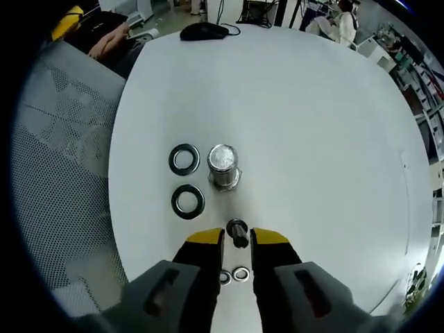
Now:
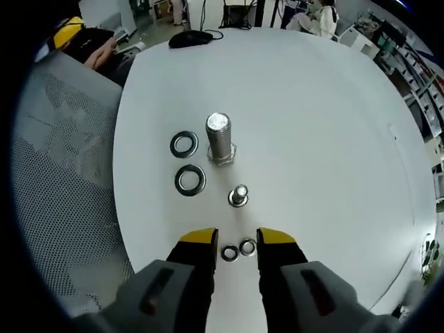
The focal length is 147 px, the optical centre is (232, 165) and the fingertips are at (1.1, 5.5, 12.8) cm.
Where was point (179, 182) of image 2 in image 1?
[176, 202]
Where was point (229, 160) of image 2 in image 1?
[233, 187]
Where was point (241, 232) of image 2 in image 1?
[234, 259]
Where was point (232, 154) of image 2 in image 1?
[236, 180]
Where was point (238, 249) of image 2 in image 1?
[231, 274]
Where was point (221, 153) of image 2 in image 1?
[224, 182]
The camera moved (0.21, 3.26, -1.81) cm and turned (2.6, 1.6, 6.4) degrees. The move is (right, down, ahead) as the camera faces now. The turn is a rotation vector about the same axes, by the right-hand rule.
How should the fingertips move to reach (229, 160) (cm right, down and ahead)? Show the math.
In image 1: (233, 187)
Lens distortion: small
Without the rotation = (233, 187) rotated by (-2.6, -1.6, -6.4) degrees = (232, 194)
Parallax in y = 194 - 160 = 34 px
Pixels from centre = 194 - 165 = 29 px
Depth = (focal length × move down - pixels from centre × move ahead) / parallax = (147 × 3.26 - 29 × (-1.81)) / 34 = (479.22 - (-52.49)) / 34 = 531.71 / 34 = 15.6 cm
Right of the camera = (x - centre x) × depth / focal length = (229 - 232) × 15.6 / 147 = -0.3 cm
Down from the camera = (y - centre y) × depth / focal length = (160 - 165) × 15.6 / 147 = -0.5 cm
From the fingertips = (right, down, depth) - fingertips = (-0.3, -0.5, 15.6) - (1.1, 5.5, 12.8) = (-1.4, -6.0, 2.8) cm
Is that point where the fingertips would close? no
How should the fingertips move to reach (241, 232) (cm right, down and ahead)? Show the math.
In image 1: (234, 259)
Lens distortion: too large to triangulate
Depth ≈ 14.2 cm
Right of the camera ≈ 0.9 cm
Down from the camera ≈ 7.0 cm
From the fingertips = (right, down, depth) - fingertips = (0.9, 7.0, 14.2) - (1.1, 5.5, 12.8) = (-0.2, 1.5, 1.4) cm
Is that point where the fingertips would close? maybe
